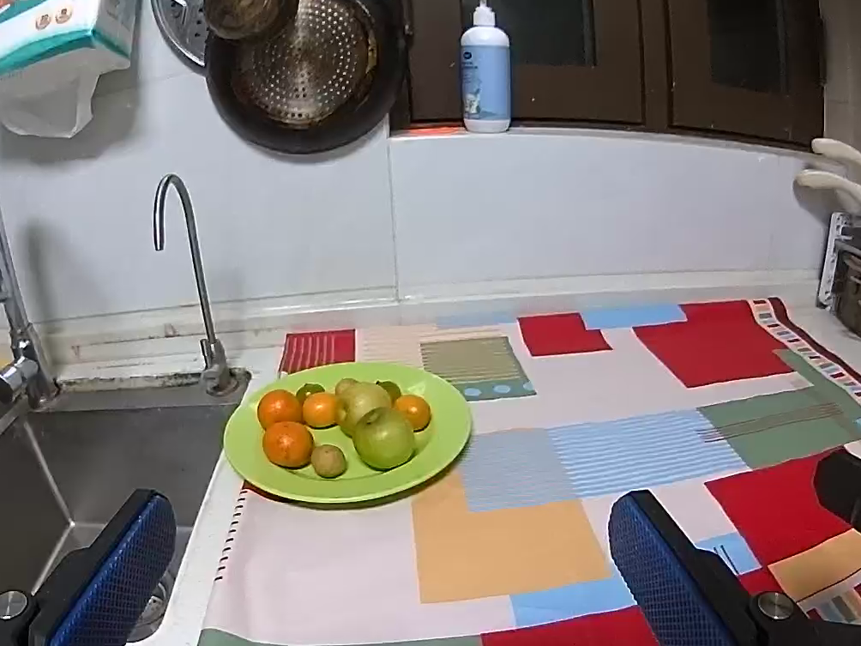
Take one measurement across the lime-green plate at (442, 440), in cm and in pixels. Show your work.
Actual size ≈ 21.6 cm
Opposite edges: (225, 434), (469, 434)
Apparent size = 469 − 225 = 244 px
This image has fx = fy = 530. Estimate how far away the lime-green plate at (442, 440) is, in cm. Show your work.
Distance = focal length × actual size ÷ apparent size = 530 × 21.6 ÷ 244 = 46.9 cm
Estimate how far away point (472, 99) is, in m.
0.588
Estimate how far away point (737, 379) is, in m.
0.506
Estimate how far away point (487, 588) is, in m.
0.306
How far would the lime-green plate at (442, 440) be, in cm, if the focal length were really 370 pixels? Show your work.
Distance = focal length × actual size ÷ apparent size = 370 × 21.6 ÷ 244 = 32.8 cm
